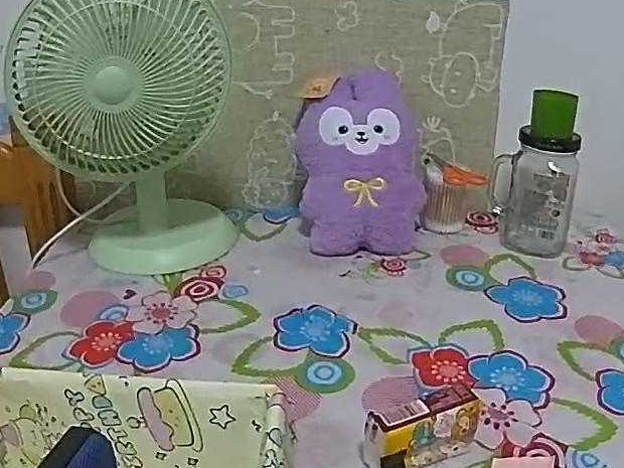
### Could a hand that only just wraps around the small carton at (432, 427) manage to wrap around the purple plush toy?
no

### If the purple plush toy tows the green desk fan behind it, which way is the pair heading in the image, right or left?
right

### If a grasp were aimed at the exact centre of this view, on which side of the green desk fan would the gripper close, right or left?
right

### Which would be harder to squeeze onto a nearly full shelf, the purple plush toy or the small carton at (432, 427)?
the purple plush toy

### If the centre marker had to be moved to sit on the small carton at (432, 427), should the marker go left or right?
right

